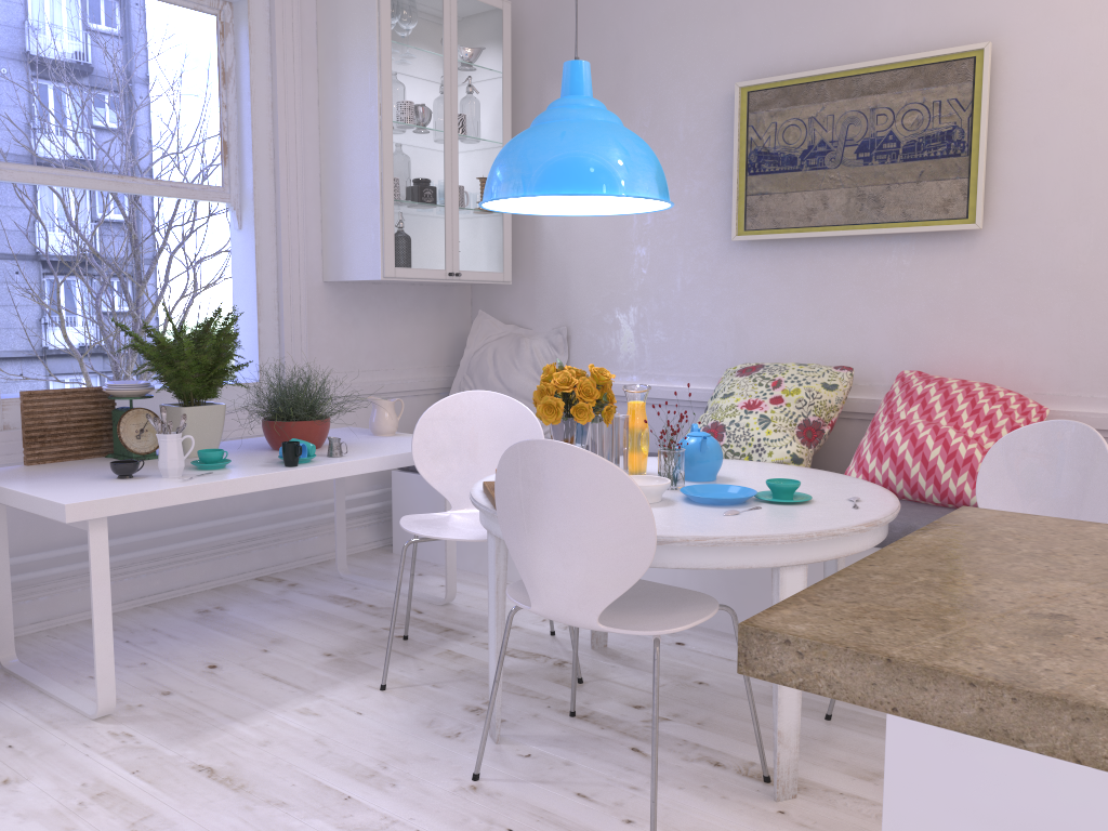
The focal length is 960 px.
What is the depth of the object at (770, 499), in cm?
246.3
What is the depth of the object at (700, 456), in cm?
276.5
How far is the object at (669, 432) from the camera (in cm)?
261.2
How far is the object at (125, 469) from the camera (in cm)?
281.5
